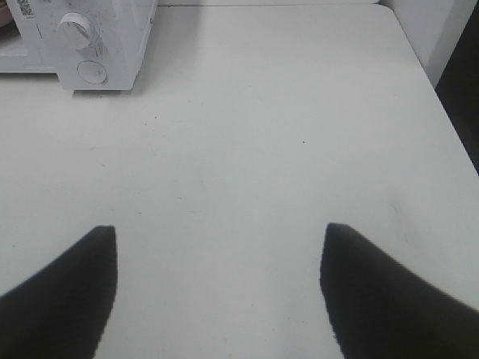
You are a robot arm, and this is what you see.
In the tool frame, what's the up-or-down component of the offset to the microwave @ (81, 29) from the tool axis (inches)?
1.3 in up
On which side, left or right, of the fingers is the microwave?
left
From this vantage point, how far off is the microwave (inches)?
17.7 in
